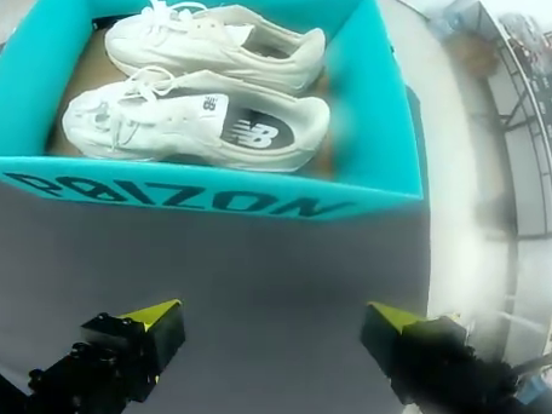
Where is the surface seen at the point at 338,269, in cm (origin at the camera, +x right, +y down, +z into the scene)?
(8.2, 8.2, 32.4)

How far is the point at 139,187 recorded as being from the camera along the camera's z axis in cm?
17.3

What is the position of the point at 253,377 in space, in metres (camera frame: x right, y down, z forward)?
(-0.029, 0.217, 0.273)

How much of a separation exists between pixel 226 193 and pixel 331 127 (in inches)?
8.41

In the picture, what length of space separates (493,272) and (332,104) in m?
2.282

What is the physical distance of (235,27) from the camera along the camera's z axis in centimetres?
22.1

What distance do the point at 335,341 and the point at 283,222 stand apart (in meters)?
0.182

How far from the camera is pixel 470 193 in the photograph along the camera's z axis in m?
1.557

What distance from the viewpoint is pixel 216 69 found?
25.1 cm

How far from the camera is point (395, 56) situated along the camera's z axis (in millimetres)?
208

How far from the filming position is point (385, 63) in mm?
220

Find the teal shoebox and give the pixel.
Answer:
[190, 199]

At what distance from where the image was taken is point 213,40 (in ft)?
0.697

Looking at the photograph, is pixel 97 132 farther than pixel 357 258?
No

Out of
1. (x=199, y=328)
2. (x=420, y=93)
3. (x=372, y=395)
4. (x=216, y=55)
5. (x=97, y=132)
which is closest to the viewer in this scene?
(x=97, y=132)

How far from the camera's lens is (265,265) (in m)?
0.299

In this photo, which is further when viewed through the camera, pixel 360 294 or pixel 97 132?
pixel 360 294

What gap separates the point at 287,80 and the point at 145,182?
7.21 inches
